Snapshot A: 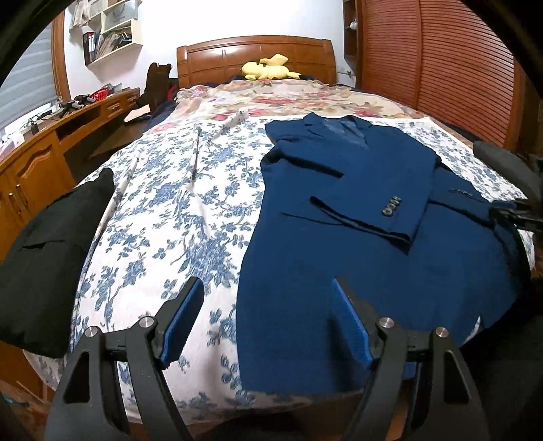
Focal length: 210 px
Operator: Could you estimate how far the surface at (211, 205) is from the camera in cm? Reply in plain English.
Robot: Depth: 29.2 centimeters.
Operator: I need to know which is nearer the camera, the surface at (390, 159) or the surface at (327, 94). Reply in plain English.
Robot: That would be the surface at (390, 159).
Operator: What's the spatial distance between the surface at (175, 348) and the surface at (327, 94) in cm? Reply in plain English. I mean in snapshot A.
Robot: Close to 147.3 centimeters.
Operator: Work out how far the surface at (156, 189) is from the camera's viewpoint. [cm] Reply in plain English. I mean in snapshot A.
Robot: Somewhere near 33.3 centimeters.
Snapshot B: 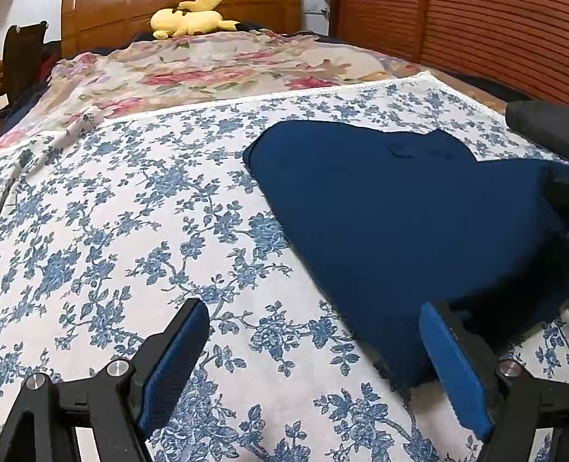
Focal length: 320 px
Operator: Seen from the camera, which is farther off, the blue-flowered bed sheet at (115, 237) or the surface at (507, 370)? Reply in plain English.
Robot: It would be the blue-flowered bed sheet at (115, 237).
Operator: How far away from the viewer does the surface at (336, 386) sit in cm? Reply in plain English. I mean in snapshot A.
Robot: 9.8 centimeters or so.
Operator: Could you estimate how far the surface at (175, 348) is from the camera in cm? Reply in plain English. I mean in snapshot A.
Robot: About 6.8 centimeters from the camera.
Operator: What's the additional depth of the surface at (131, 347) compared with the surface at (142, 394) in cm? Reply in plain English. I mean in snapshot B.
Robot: 13.1 centimeters, approximately.
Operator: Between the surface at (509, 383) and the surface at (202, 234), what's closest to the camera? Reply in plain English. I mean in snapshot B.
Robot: The surface at (509, 383) is nearer.
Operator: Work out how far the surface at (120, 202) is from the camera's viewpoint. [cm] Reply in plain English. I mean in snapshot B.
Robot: 35.2 centimeters, roughly.
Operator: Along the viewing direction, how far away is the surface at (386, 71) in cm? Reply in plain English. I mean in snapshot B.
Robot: Roughly 76.9 centimeters from the viewpoint.
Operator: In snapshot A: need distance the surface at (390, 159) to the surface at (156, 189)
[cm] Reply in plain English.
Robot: Just about 47.3 centimeters.
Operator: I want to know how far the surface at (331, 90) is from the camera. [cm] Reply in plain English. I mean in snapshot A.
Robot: I'd say 124.8 centimeters.
